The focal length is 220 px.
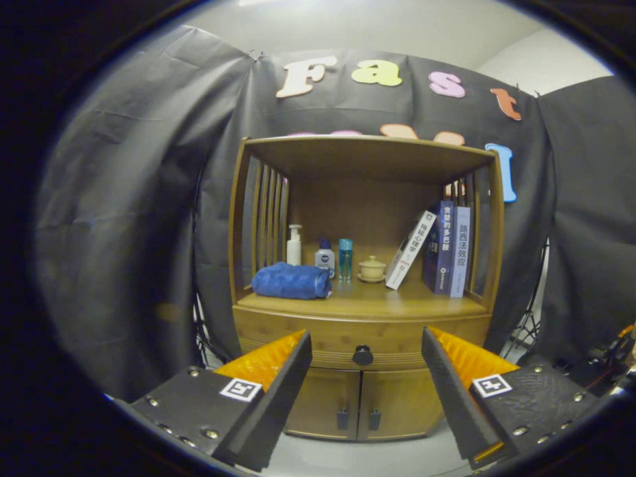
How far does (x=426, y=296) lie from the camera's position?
47.6 centimetres

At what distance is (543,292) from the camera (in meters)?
0.696

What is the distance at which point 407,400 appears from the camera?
0.354 m

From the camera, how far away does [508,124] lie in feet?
2.158

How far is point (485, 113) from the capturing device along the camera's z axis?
2.202 ft

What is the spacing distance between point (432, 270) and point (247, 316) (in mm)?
470

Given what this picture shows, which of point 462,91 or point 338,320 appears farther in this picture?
point 462,91

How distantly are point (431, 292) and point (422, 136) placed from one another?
25.68 inches

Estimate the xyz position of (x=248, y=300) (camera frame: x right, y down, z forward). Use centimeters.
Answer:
(-15.5, 14.7, 44.9)

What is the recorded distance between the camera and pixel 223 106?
0.736 meters

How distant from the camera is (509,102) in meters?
0.647

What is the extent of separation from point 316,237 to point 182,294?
1.853ft

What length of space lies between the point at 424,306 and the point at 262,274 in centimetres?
36.0

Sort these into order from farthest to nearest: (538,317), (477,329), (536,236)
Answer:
(538,317) > (536,236) > (477,329)

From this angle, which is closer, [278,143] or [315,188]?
[278,143]

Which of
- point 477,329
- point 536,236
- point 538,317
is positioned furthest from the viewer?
point 538,317

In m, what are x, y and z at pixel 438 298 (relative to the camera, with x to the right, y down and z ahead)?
(0.277, 0.164, 0.449)

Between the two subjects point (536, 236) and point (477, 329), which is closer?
point (477, 329)

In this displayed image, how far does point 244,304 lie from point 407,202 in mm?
604

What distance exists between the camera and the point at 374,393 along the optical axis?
14.45 inches

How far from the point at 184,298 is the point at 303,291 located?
551 millimetres

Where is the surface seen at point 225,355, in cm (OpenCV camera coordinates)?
(-44.8, 56.9, 80.0)

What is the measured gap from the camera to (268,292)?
0.467m
